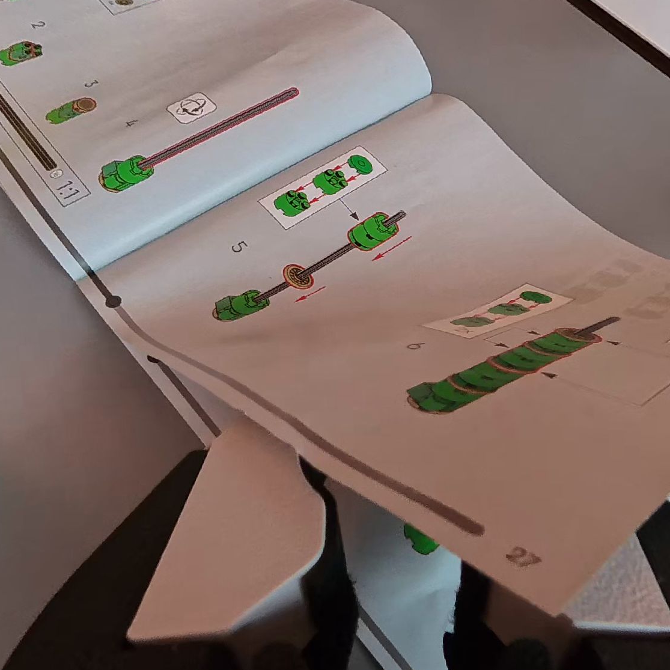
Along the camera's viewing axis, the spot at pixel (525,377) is 10.1 centimetres out.
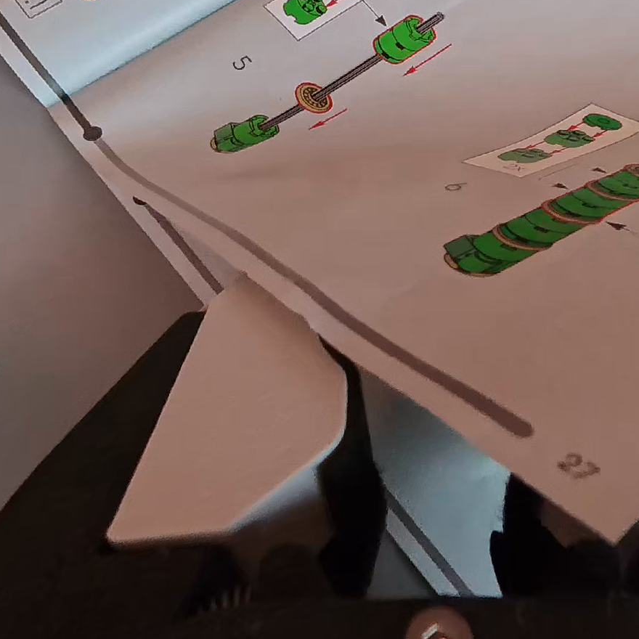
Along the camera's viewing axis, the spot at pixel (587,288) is 9.0 centimetres out.
